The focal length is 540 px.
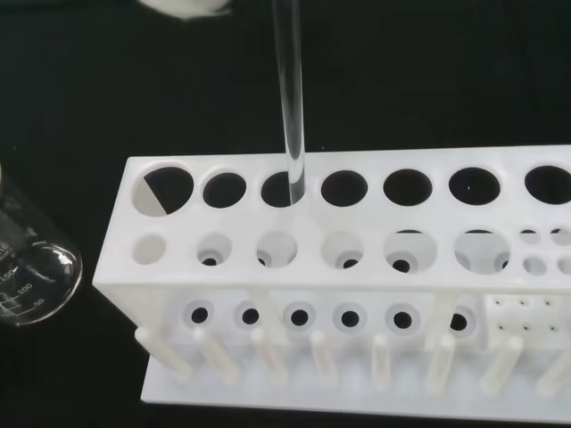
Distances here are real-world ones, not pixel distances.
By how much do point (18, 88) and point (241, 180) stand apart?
0.282 m

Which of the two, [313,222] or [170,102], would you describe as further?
[170,102]

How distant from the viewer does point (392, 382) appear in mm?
282

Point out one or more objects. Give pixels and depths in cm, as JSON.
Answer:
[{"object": "rack", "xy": [356, 267], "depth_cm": 22.7}, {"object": "rod", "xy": [287, 97], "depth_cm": 19.8}]

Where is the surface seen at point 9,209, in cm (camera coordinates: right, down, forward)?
(-14.1, -0.3, 27.9)

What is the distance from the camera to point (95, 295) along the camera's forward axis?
1.114 feet

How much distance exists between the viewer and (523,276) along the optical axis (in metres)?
0.215

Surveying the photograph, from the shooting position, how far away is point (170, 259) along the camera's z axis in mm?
242

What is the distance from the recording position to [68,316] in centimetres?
33.4

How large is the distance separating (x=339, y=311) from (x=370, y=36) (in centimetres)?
23.2

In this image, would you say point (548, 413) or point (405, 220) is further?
point (548, 413)

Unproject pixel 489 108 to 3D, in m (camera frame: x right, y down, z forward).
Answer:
(0.137, -0.073, 0.374)

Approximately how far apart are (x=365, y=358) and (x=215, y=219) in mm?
112

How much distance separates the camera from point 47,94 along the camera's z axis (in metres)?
0.442

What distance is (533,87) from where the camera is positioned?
1.243ft

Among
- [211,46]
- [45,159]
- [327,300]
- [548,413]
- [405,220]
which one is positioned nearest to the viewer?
[405,220]

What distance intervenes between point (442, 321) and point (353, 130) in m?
0.171

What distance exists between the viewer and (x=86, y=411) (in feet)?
0.989
